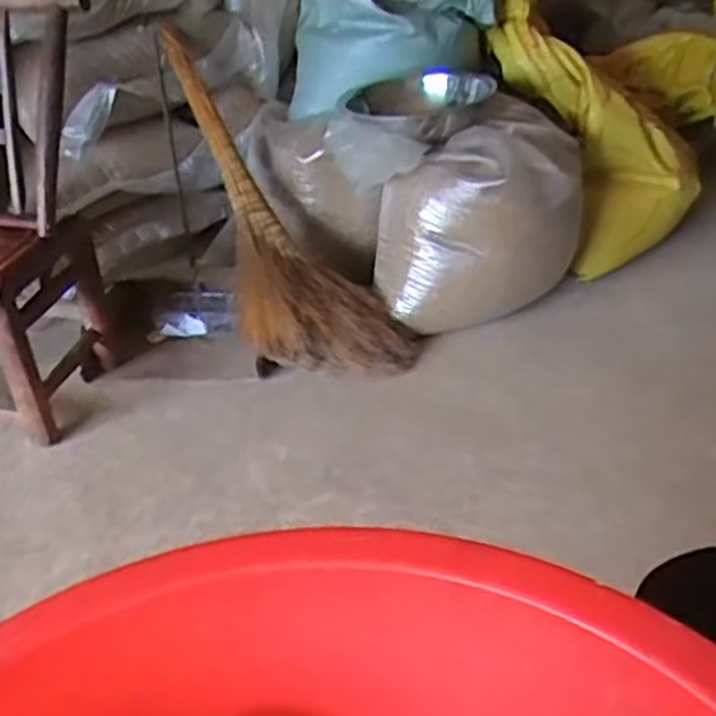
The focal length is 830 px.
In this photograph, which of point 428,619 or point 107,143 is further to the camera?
point 107,143

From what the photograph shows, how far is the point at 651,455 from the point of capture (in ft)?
4.317

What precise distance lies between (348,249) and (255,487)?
23.13 inches

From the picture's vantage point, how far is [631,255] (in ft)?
6.193

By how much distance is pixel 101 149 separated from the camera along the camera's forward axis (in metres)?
1.588

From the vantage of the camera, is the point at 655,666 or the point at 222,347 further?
the point at 222,347

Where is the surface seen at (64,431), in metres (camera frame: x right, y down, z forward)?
(-0.484, 0.120, 1.368)

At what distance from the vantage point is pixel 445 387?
138.8cm

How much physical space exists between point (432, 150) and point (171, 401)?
0.616m

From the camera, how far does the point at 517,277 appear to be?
1514 millimetres

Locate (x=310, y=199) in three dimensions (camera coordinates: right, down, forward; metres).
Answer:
(-0.091, -0.303, 1.569)

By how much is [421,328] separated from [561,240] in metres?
0.297

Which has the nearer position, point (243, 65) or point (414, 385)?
point (414, 385)

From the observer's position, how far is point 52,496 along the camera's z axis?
1206mm

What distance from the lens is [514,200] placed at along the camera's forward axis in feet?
4.529

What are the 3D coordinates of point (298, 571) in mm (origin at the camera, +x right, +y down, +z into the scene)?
(-33, 119, 469)

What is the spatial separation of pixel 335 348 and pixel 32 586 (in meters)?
0.584

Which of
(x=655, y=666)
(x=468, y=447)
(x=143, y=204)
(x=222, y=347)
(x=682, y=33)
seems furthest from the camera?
(x=682, y=33)

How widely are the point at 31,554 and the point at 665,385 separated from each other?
3.420 feet

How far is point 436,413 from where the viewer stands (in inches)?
52.82

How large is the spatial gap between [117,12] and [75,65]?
0.438 ft

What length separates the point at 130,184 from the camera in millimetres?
1615

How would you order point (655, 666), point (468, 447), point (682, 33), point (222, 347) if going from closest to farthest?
point (655, 666) < point (468, 447) < point (222, 347) < point (682, 33)
